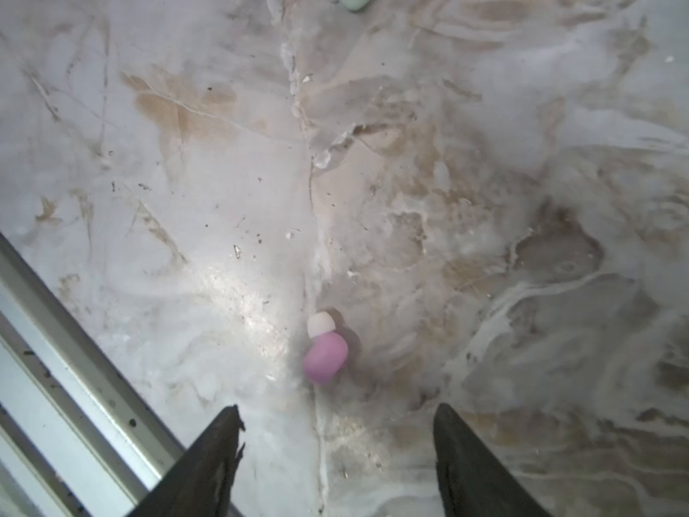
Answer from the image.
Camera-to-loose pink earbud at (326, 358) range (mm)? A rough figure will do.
The estimated depth of the loose pink earbud at (326, 358) from the camera is 120 mm.

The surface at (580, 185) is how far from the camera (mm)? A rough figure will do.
The estimated depth of the surface at (580, 185) from the camera is 127 mm.

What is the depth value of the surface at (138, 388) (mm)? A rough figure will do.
In camera coordinates, the surface at (138, 388) has a depth of 136 mm.

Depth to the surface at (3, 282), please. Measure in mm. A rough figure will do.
From where the picture was taken, the surface at (3, 282) is about 140 mm away.

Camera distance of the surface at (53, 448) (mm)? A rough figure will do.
The range from the camera to the surface at (53, 448) is 138 mm.

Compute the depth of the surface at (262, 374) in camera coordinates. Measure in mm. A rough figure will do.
Seen from the camera, the surface at (262, 374) lies at a depth of 133 mm.

